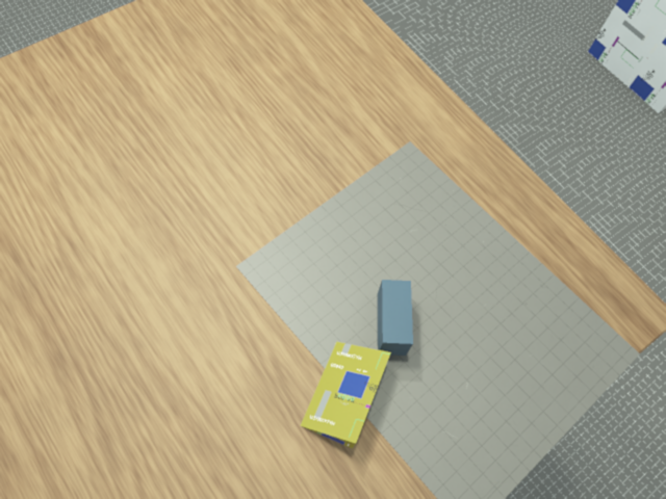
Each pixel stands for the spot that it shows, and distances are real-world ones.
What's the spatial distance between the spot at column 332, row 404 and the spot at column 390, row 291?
Roughly 5 in.
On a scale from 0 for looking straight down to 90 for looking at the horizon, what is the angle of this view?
Roughly 26 deg.
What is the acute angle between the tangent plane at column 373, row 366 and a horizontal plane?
Roughly 32 deg.
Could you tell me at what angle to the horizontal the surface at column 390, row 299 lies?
Roughly 0 deg.
